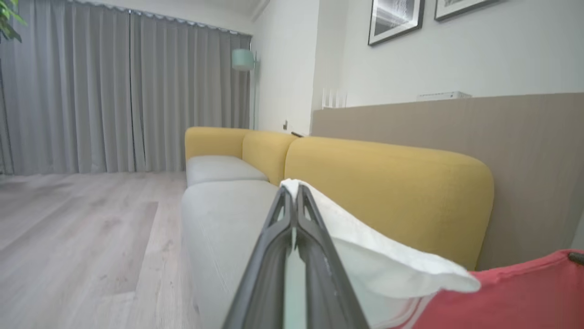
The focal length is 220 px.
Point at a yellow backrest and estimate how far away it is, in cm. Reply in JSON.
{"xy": [388, 192], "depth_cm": 79.1}
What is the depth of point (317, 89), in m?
1.807
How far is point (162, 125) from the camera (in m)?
2.993
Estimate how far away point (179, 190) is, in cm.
230.1
